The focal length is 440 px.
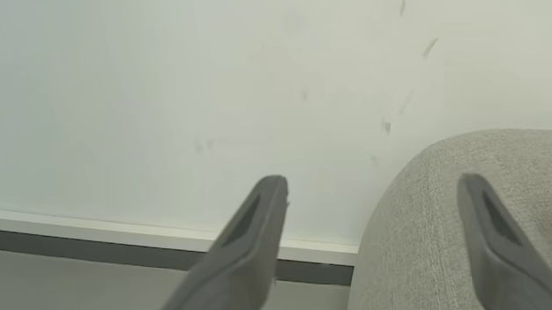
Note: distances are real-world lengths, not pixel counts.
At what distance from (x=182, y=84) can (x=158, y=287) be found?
0.898 feet

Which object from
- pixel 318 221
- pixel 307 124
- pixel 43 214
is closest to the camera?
pixel 307 124

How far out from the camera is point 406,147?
0.457 metres

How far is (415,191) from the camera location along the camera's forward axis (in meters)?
0.267

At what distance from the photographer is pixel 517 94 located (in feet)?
1.302

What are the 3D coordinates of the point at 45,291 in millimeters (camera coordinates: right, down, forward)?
(-283, 172, 607)

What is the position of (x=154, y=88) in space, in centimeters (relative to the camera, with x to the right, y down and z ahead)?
(-12.3, -6.9, 49.7)

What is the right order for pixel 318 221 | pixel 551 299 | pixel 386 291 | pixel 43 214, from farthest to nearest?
pixel 43 214 > pixel 318 221 > pixel 386 291 > pixel 551 299

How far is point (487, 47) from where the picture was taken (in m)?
0.384

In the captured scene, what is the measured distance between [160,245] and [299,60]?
1.020 feet

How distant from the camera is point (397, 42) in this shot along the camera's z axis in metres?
0.406

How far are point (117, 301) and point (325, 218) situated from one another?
28.0 cm

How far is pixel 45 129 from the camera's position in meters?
0.560

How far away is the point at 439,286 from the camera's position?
0.620 feet

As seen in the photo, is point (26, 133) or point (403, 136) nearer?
point (403, 136)

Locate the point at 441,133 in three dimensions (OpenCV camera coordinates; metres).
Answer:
(0.176, -0.025, 0.439)

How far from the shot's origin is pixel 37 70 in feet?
1.711

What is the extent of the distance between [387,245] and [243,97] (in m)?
0.264

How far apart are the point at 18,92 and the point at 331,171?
350 mm

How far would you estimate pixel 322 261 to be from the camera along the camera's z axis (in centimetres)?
54.9

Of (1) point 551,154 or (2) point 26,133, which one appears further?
(2) point 26,133

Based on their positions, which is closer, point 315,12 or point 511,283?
point 511,283

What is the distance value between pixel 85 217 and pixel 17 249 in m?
0.122
